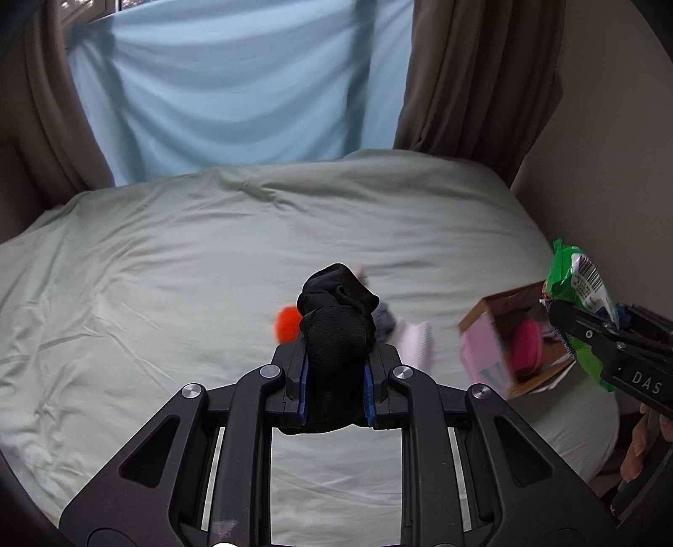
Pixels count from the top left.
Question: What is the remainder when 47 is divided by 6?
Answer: The remainder is 5.

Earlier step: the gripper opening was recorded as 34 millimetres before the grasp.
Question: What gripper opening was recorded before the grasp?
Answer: 34 millimetres

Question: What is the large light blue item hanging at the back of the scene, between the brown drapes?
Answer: A sheet of fabric

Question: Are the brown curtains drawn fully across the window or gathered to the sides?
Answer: Gathered to the sides

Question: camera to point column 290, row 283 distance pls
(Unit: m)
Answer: 0.478 m

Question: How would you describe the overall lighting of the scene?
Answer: Rather dim

